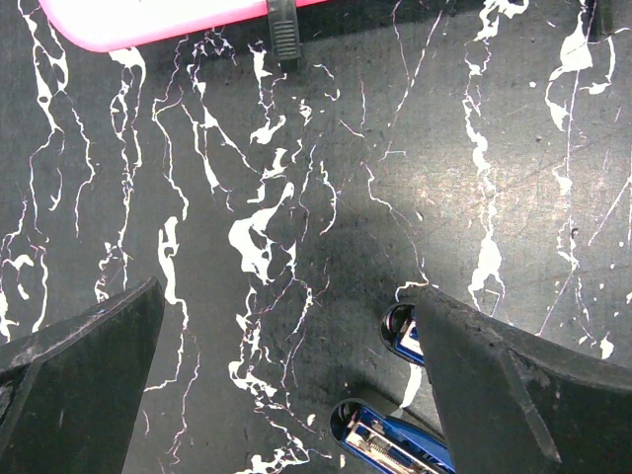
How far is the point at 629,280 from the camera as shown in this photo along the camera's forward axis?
0.210 meters

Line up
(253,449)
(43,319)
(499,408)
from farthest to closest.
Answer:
1. (43,319)
2. (253,449)
3. (499,408)

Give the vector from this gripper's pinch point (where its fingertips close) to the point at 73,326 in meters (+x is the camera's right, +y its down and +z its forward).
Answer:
(-0.047, 0.002, -0.050)

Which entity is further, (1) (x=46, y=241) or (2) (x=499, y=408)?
(1) (x=46, y=241)

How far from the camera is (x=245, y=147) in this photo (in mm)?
241

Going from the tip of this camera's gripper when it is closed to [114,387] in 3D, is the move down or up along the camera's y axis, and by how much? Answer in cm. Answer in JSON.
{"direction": "down", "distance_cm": 2.0}

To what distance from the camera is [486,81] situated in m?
0.218

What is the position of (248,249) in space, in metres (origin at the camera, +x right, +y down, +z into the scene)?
(-0.039, 0.007, 0.243)

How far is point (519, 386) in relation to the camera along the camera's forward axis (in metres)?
0.082

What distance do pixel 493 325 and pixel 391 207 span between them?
5.01 inches

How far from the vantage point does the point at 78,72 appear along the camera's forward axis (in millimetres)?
258

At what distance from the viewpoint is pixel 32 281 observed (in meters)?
0.270

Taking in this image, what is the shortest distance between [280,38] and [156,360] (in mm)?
196

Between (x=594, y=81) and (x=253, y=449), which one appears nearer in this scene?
(x=594, y=81)

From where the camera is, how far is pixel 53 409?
8.1cm

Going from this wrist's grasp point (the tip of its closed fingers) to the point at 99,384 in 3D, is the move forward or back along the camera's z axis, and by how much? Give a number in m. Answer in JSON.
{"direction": "back", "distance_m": 0.049}

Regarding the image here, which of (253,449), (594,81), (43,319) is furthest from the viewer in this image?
(43,319)

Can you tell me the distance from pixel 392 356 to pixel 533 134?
0.133 meters

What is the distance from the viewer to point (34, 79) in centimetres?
26.3

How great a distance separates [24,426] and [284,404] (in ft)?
0.609

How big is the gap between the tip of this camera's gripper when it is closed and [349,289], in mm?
90

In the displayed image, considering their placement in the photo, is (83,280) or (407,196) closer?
(407,196)

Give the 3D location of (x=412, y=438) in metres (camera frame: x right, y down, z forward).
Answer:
(0.047, 0.100, 0.212)

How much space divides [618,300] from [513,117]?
10.2 cm

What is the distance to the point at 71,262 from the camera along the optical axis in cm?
26.4

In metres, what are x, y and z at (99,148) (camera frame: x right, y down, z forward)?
(-0.134, -0.055, 0.257)

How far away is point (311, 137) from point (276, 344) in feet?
0.384
